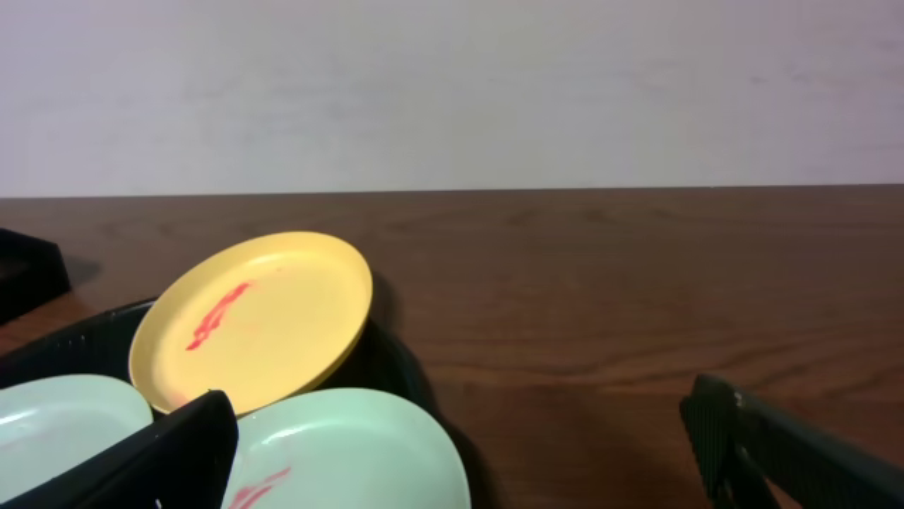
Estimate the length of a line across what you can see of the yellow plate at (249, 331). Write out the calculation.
Real span ≈ 17.6 cm
Edge pixels: (130, 371), (371, 278)
Span in the image = √((371 − 130)² + (371 − 278)²) = 258 px
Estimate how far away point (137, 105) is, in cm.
58.8
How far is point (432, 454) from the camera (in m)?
0.238
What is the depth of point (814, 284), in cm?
39.4
